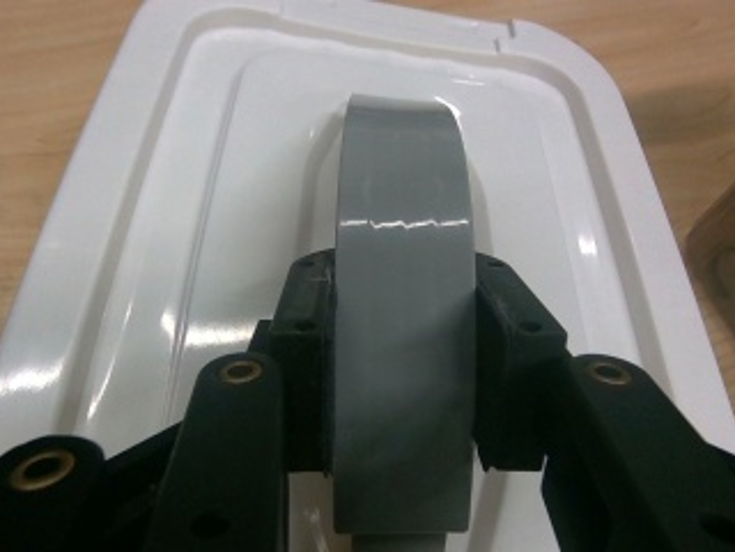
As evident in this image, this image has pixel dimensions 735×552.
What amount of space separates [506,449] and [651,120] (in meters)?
0.278

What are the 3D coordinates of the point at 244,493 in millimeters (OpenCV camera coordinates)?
(-13, 23, 51)

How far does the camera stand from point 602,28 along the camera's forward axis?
1.072ft

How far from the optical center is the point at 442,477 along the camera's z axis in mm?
88

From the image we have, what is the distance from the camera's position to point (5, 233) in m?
0.206

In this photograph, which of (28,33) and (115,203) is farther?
(28,33)

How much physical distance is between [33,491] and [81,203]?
0.298 ft

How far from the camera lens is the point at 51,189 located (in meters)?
0.219

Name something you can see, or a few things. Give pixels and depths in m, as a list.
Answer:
- grey arched handle [403, 311]: 0.088 m

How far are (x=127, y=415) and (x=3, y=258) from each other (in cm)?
14.9

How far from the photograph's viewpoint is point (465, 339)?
0.089 metres

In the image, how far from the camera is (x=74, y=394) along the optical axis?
9.7 centimetres

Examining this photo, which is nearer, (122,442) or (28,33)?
(122,442)

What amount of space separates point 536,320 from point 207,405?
51mm

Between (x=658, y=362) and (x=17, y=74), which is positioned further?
(x=17, y=74)

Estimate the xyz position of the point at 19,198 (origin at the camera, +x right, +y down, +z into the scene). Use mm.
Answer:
(-156, -35, 215)

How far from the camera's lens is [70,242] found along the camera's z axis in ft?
0.382

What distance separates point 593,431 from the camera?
0.063 meters
